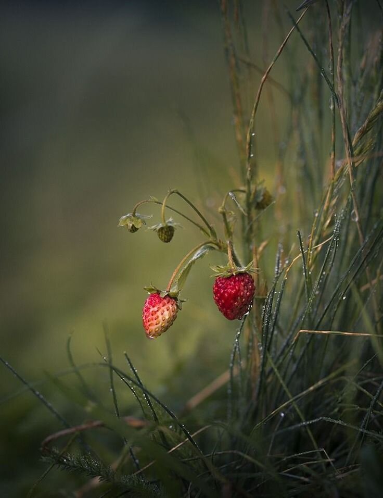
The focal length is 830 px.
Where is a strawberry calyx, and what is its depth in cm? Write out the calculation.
Pixel: (231, 270)
Opposite edges: (210, 275), (254, 268)
Apparent span = sqrt((254 - 210)**2 + (275 - 268)**2) = 45 px
Real span ~ 1.4 cm
Depth = focal length * real span / apparent span = 830 * 1.4 / 45 = 25.8 cm
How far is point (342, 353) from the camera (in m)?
0.301
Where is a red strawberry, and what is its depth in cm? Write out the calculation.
Pixel: (234, 295)
Opposite edges: (227, 319), (240, 273)
Apparent span = sqrt((240 - 227)**2 + (319 - 273)**2) = 48 px
Real span ~ 1.5 cm
Depth = focal length * real span / apparent span = 830 * 1.5 / 48 = 25.9 cm
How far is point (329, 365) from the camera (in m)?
0.297
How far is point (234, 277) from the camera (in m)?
0.260
